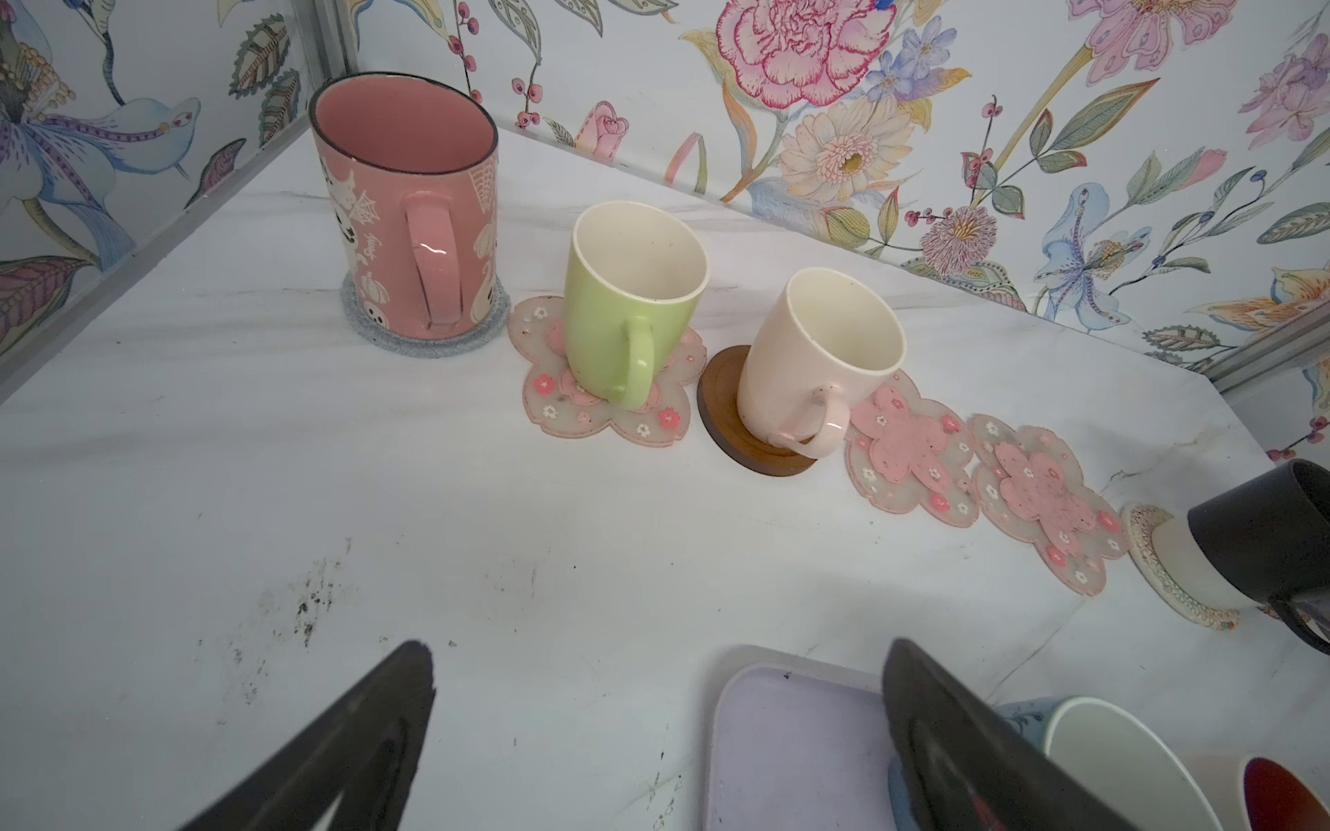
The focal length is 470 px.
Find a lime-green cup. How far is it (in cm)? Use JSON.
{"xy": [639, 272], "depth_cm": 31.3}
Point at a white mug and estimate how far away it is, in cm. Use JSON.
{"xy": [805, 338], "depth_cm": 26.3}
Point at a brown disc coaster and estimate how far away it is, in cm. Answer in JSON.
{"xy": [745, 448], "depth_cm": 33.7}
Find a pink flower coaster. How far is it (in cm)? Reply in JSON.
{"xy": [1032, 492], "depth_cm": 41.1}
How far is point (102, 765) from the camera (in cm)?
17.7
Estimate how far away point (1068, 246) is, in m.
0.58
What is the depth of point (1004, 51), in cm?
44.7
